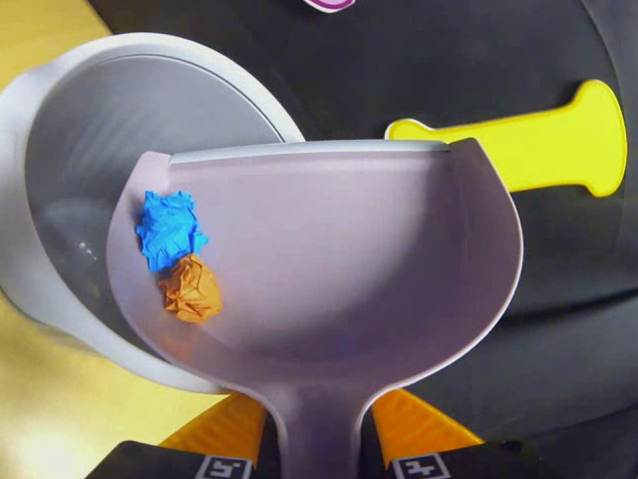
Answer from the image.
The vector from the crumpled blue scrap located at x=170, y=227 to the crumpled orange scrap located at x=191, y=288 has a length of 39 millimetres.
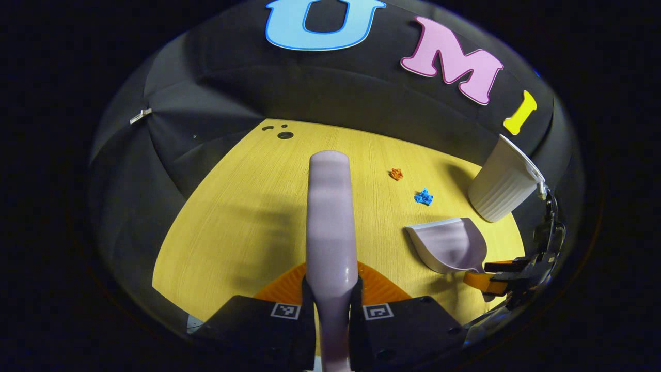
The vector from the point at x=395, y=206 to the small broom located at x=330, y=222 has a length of 275 millimetres.
